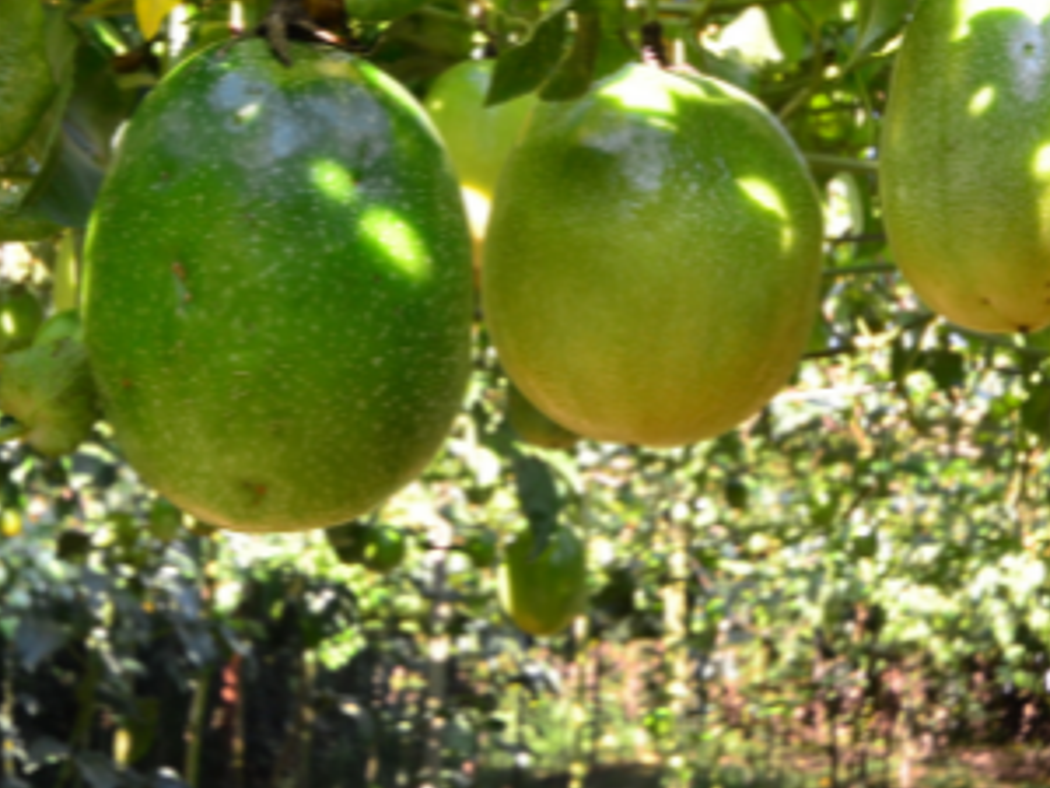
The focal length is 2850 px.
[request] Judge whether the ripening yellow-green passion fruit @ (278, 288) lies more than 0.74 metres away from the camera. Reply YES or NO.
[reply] NO.
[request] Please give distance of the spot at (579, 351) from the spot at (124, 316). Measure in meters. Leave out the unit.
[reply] 0.085
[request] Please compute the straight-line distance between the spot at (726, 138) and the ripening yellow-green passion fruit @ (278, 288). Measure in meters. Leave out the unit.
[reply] 0.097
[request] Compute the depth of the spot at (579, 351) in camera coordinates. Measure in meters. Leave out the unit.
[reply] 0.492
